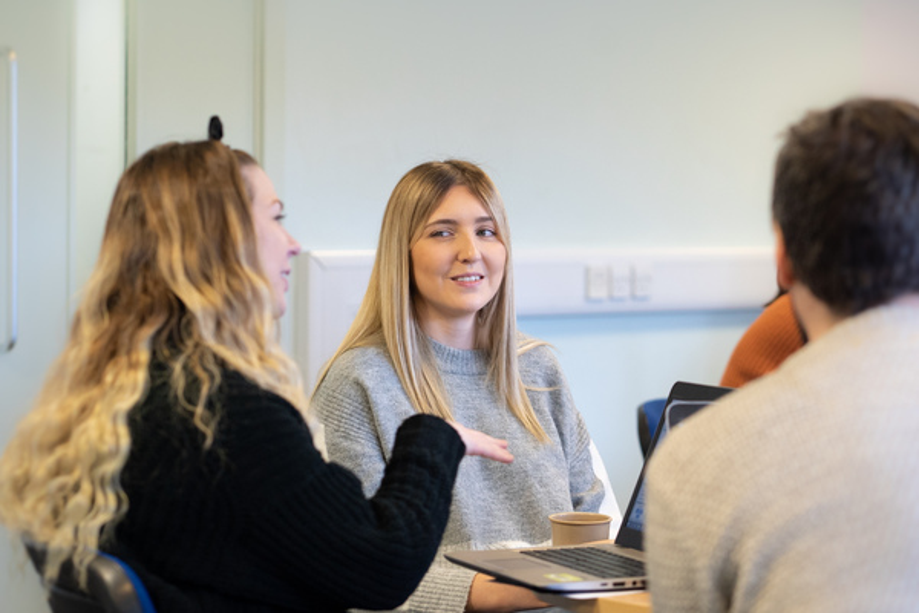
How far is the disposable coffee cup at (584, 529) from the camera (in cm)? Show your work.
Edges: (551, 530), (610, 526)
Real size ≈ 7.7 cm
Size in pixels = √((610 − 551)² + (530 − 526)²) = 59 px
Focal length ≈ 2080 px
Depth = focal length × real size ÷ size in pixels = 2080 × 7.7 ÷ 59 = 271.5 cm
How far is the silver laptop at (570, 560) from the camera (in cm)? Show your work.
Edges: (482, 573), (731, 388)
Real size ≈ 38.0 cm
Size in pixels = √((731 − 482)² + (573 − 388)²) = 310 px
Depth = focal length × real size ÷ size in pixels = 2080 × 38.0 ÷ 310 = 255.0 cm
